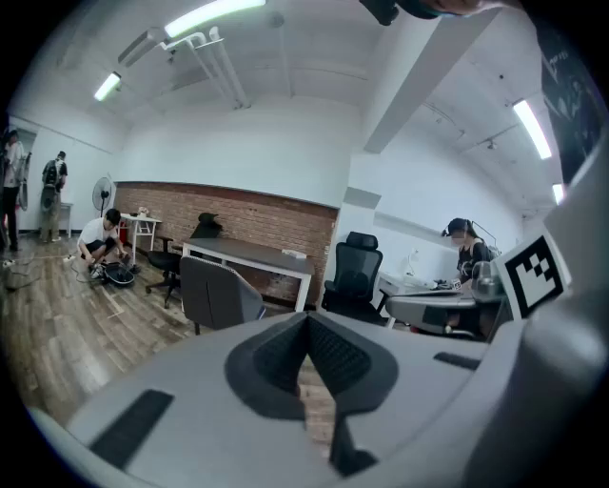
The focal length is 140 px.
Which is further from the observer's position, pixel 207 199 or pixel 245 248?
pixel 207 199

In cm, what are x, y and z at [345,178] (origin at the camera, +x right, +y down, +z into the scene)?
(49.3, -78.8, 161.9)

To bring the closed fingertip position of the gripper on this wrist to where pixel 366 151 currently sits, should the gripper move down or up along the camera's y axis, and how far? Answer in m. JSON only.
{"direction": "up", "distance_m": 1.121}

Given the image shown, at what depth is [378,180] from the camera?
1.417 metres

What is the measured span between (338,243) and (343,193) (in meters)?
0.605

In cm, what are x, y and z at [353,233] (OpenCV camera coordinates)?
(51.6, -10.1, 148.5)

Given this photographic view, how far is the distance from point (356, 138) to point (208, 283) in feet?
7.132

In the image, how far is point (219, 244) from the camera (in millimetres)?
1263

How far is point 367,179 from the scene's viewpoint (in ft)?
4.641

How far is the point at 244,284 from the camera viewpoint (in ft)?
1.776

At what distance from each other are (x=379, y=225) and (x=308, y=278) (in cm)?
125.9

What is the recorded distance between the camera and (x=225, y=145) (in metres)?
1.622

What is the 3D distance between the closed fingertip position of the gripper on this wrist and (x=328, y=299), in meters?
1.241

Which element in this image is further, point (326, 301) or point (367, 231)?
point (367, 231)

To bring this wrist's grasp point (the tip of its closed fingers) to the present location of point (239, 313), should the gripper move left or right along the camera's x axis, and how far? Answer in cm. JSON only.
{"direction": "left", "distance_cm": 29.0}

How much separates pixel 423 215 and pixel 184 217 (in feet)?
11.347

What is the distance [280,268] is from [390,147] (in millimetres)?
2020

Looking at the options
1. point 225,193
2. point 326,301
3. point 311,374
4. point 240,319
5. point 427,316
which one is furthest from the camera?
point 225,193

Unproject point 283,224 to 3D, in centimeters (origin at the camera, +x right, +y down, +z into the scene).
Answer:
(-28.2, -24.1, 179.1)

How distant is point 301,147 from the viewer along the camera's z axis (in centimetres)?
161.1

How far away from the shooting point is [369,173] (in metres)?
1.414

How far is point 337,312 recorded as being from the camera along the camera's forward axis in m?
1.042

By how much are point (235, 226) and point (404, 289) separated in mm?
2137

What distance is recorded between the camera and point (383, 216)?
1.664 metres

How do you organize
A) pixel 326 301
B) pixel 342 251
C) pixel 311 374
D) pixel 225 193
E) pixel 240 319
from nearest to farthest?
pixel 240 319, pixel 311 374, pixel 326 301, pixel 342 251, pixel 225 193

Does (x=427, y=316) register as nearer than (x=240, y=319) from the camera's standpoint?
Yes

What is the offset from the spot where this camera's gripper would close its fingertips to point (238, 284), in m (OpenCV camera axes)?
(-0.273, 0.109, 0.414)
